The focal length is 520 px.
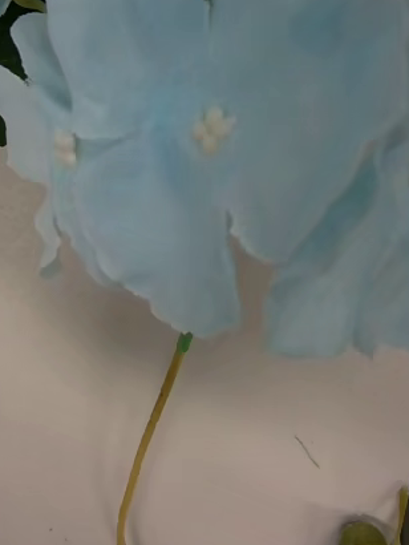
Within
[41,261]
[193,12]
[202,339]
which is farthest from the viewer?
[202,339]

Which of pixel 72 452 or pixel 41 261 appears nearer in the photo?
pixel 41 261

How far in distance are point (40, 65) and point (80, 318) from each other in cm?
10.6

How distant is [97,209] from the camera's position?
0.075 m

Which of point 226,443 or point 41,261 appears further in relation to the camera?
point 226,443

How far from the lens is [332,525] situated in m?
0.214

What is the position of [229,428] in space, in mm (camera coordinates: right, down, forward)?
(9, 56, 193)

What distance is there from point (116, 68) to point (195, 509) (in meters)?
0.176

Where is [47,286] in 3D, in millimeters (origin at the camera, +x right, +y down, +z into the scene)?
(-50, 4, 166)

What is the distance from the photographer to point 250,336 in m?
0.184

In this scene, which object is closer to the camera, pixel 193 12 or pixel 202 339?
pixel 193 12

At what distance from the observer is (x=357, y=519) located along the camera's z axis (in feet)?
0.707

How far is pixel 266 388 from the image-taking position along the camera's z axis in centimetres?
19.1

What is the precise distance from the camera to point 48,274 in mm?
159

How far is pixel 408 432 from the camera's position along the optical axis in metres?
0.208

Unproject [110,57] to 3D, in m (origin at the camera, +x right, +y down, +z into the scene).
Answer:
(-0.012, -0.029, 0.066)

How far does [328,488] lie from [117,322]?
10.6 centimetres

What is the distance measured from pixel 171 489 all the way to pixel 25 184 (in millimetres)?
121

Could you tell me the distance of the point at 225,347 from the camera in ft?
0.601

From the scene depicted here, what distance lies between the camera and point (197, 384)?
7.30 inches

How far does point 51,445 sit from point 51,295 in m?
0.054

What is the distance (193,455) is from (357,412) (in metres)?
0.063

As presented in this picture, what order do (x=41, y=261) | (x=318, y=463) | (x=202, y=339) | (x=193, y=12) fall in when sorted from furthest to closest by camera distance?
(x=318, y=463), (x=202, y=339), (x=41, y=261), (x=193, y=12)
